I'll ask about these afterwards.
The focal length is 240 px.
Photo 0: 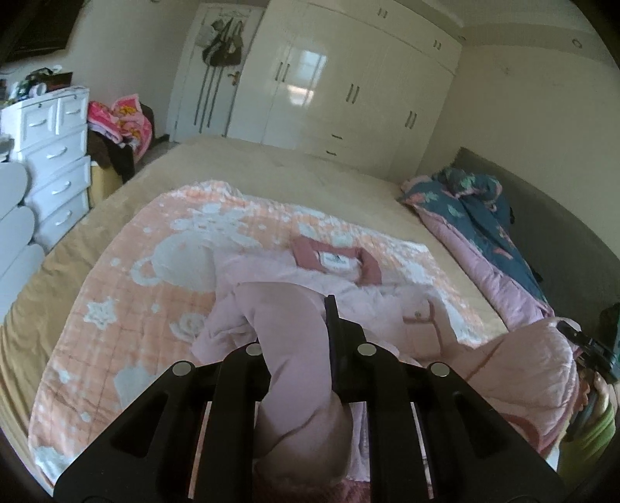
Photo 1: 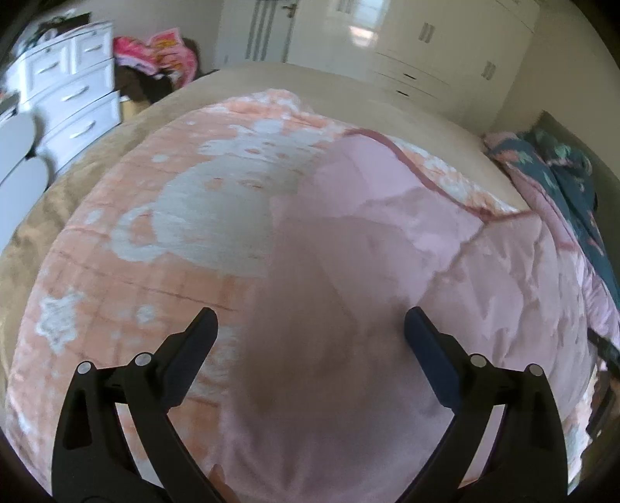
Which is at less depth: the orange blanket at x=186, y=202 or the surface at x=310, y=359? surface at x=310, y=359
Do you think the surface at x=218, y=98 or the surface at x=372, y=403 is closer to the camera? surface at x=372, y=403
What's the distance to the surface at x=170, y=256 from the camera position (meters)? 0.20
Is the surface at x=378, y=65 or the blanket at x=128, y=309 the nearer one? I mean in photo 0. blanket at x=128, y=309
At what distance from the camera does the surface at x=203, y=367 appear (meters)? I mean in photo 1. 0.15
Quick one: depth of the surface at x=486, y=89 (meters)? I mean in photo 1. 1.60
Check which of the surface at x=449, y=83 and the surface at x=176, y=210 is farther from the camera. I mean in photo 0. surface at x=449, y=83
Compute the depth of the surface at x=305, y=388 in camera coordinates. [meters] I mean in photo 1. 0.11
